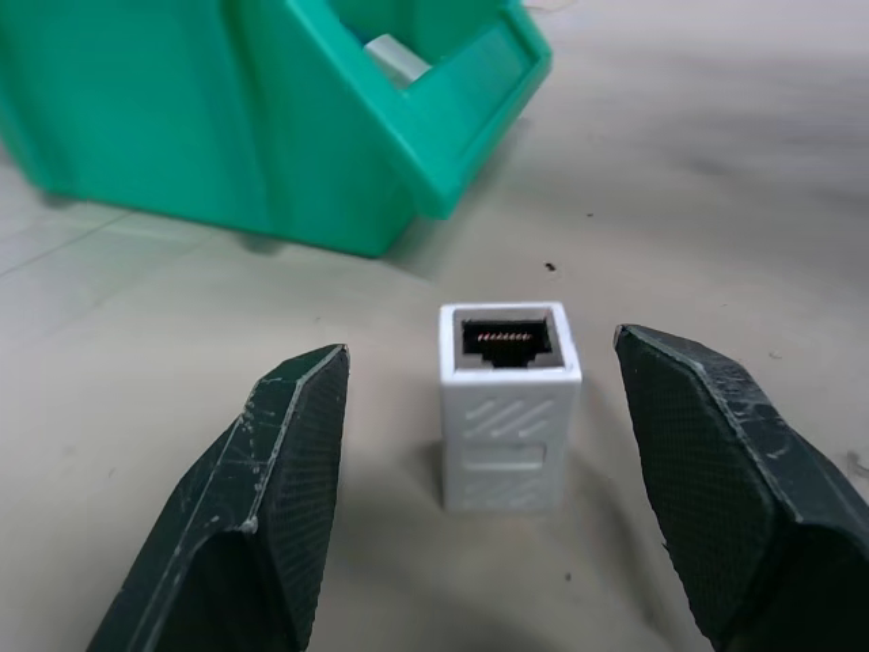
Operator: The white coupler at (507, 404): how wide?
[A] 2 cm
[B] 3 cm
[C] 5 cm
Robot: A
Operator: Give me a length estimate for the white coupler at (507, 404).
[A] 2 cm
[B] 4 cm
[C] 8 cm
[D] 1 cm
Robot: B
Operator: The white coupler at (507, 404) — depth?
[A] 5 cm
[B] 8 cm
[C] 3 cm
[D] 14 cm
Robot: B
